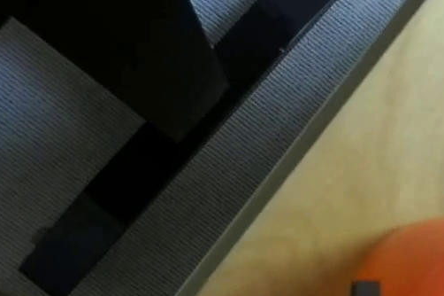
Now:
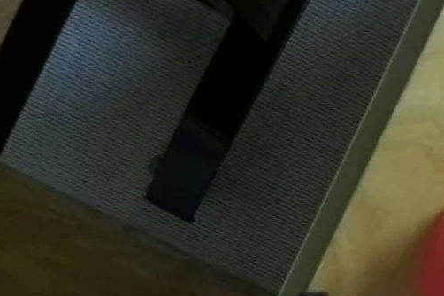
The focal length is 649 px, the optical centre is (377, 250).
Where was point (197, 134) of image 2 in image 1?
[91, 215]
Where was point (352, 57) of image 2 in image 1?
[269, 170]
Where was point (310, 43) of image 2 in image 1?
[230, 149]
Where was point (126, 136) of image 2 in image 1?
[20, 199]
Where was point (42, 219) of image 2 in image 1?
out of view
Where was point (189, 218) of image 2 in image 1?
out of view
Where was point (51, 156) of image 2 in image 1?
out of view
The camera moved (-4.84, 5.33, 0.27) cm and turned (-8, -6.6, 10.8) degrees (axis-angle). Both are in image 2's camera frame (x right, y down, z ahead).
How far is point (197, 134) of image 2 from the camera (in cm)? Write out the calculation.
Match in image 1: (91, 215)
Lens distortion: small
Corrected for the turn = (91, 215) rotated by (8, 6.6, -10.8) degrees = (164, 173)
Shift in y = 173 - 134 = 39 px
Pixels from centre = 173 - 250 = -77 px
Depth = (focal length × move down - pixels from centre × move ahead) / shift = (649 × 5.33 - (-77) × 0.27) / 39 = (3459.17 - (-20.79)) / 39 = 3479.96 / 39 = 89.2 cm
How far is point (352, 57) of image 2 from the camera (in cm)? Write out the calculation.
Match in image 1: (269, 170)
Lens distortion: small
Corrected for the turn = (269, 170) rotated by (8, 6.6, -10.8) degrees = (321, 93)
Shift in y = 93 - 57 = 36 px
Pixels from centre = 93 - 250 = -157 px
Depth = (focal length × move down - pixels from centre × move ahead) / shift = (649 × 5.33 - (-157) × 0.27) / 36 = (3459.17 - (-42.39)) / 36 = 3501.56 / 36 = 97.3 cm
